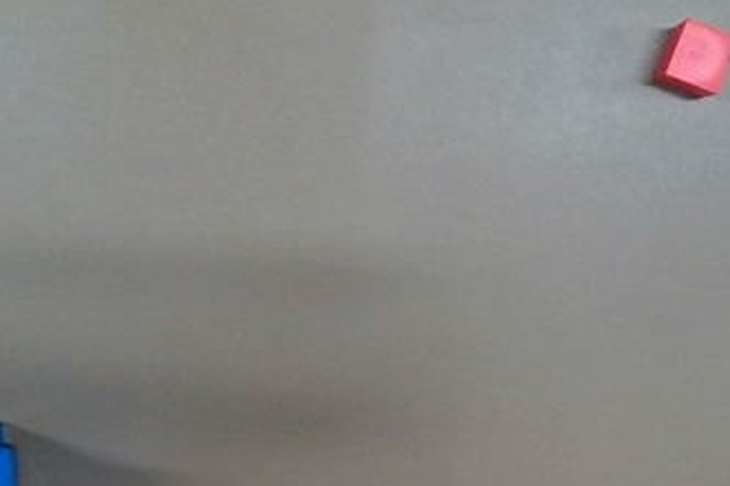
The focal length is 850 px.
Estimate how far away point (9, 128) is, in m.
0.576
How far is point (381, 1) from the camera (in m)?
0.548
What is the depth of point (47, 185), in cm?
58.4
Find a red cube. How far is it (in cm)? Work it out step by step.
Pixel: (698, 58)
Endpoints: (684, 91), (709, 28)
Span in pixels = √((709 − 684)² + (91 − 28)²) = 68 px
Actual span ≈ 4.0 cm
Depth = focal length × actual span ÷ span in pixels = 850 × 4.0 ÷ 68 = 50.0 cm
